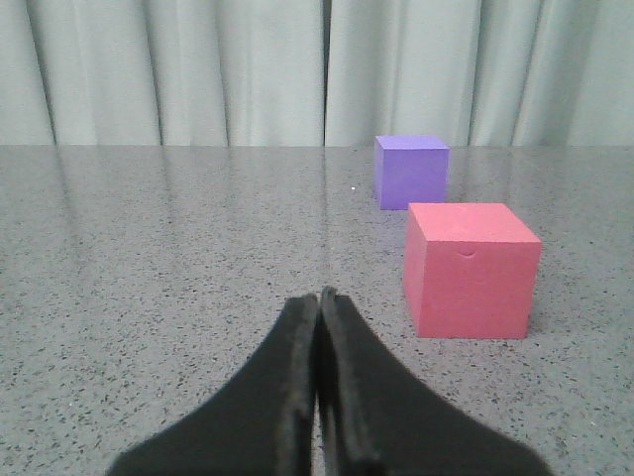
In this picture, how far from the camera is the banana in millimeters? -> I don't see a banana.
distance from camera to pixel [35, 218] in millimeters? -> 452 mm
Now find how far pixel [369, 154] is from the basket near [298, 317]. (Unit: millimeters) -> I don't see any basket in this image.
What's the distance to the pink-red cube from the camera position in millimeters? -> 258 mm
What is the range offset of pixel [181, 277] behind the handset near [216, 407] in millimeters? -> I can't spot any handset.
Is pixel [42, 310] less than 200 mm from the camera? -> no
